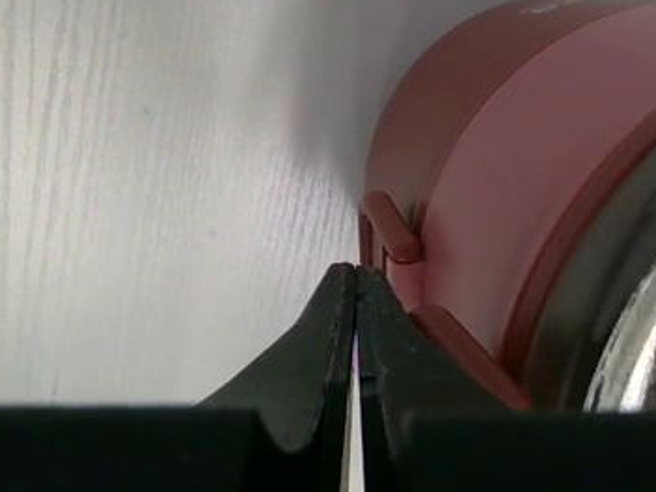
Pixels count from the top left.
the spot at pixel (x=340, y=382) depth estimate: 90 millimeters
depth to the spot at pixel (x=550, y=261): 126 millimeters
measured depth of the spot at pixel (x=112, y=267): 289 millimeters
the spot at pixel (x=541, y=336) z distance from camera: 125 millimeters
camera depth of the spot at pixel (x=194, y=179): 281 millimeters
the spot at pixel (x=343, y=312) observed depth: 118 millimeters
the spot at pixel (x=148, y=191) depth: 280 millimeters
